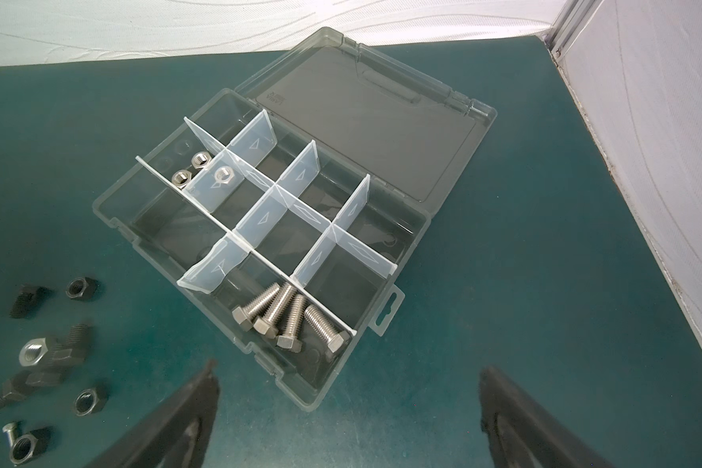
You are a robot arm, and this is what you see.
In gripper-forward terms, how far away is the bolt at 265,323 from the tips? (in centimeters) 12.9 centimetres.
In gripper-forward terms, how far away is the black nut at 80,290 from the tips? (in centimeters) 17.7 centimetres.
In gripper-forward terms, how far away is the silver nut at 35,349 from the tips? (in centimeters) 13.0 centimetres.
